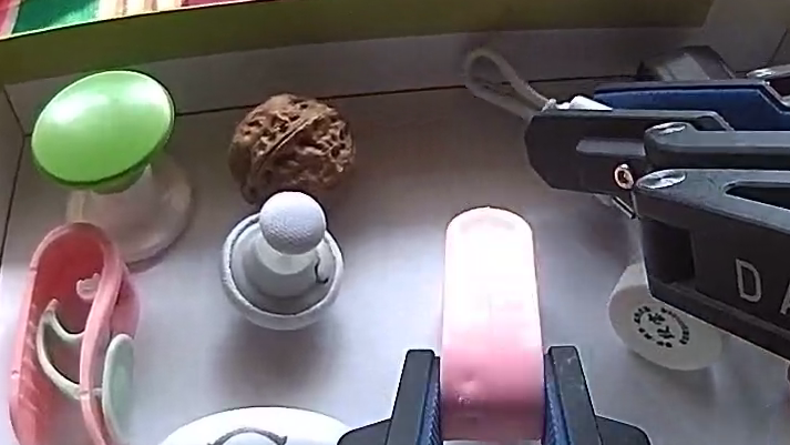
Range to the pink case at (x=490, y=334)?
Maybe 0.112 m.
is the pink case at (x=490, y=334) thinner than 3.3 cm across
yes
